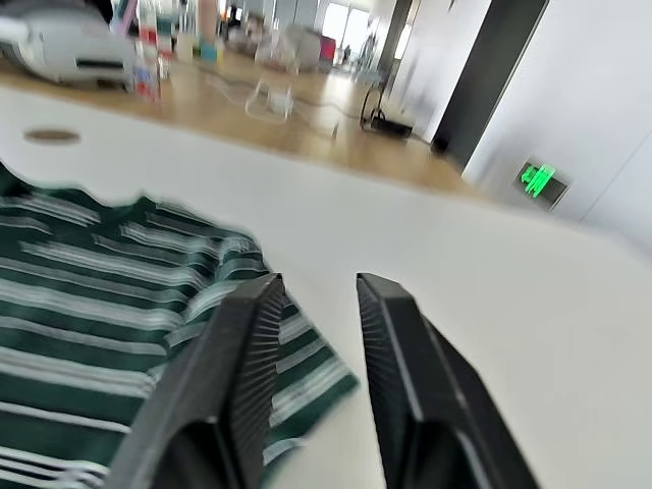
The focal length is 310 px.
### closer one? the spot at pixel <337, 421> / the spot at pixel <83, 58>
The spot at pixel <337, 421>

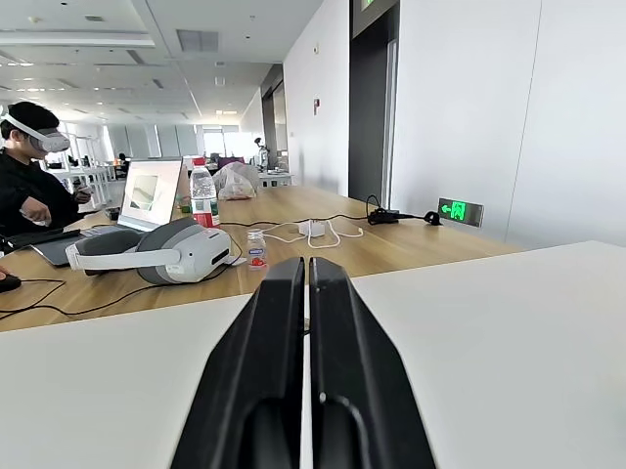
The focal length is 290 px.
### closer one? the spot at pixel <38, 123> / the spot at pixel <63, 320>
The spot at pixel <63, 320>

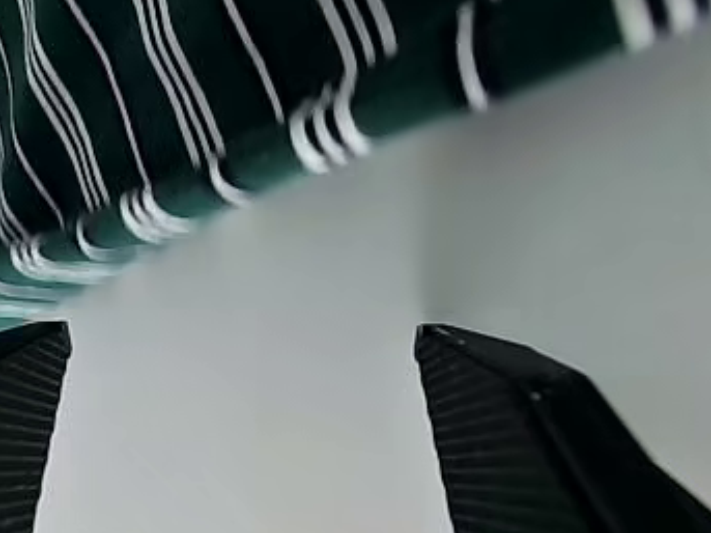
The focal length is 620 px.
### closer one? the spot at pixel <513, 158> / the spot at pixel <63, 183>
The spot at pixel <513, 158>

